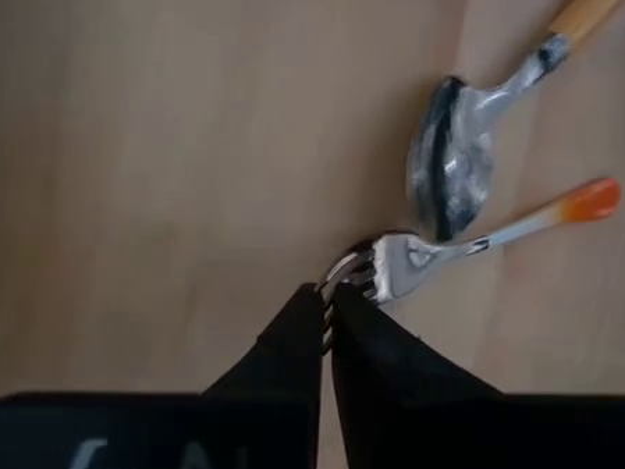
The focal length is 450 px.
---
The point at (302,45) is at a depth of 114 mm.
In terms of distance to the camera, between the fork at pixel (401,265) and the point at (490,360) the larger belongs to the point at (490,360).
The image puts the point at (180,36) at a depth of 98 mm.
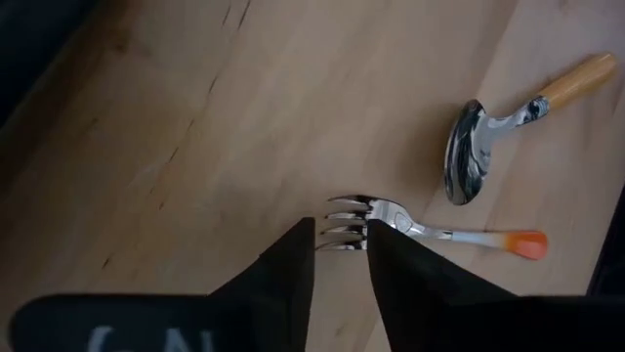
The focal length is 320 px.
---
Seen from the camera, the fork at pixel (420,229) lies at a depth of 139 mm.
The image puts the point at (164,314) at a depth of 34 mm.
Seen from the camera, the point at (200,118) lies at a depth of 90 mm.
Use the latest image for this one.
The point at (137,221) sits 85 mm from the camera.
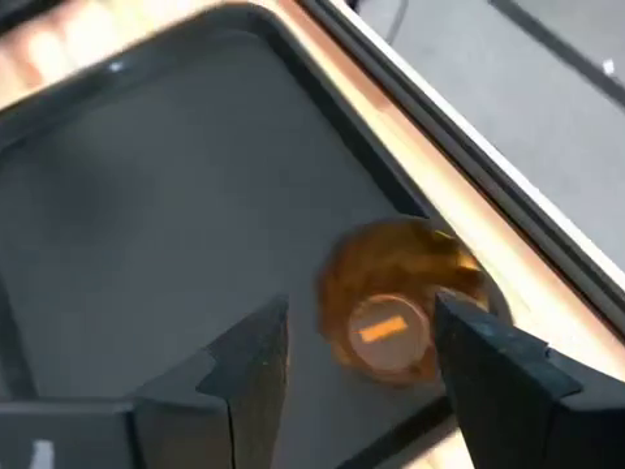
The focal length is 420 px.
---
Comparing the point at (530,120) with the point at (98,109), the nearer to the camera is the point at (98,109).
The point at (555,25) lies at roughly 1519 mm from the camera.
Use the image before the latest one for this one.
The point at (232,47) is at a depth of 92 mm.
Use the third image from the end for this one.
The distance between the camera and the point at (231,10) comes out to 103 mm.
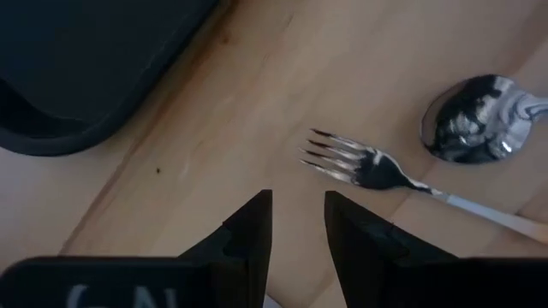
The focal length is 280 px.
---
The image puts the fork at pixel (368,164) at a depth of 143 mm.
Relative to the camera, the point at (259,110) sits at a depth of 149 mm.
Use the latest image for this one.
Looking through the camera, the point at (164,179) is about 157 mm away.
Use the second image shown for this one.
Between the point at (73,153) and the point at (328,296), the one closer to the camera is the point at (73,153).
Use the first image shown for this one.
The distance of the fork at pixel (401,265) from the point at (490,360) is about 69 mm.
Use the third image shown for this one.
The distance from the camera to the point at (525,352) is 72 mm.
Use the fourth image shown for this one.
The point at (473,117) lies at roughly 121 mm from the camera.
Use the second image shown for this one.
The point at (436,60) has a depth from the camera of 133 mm.
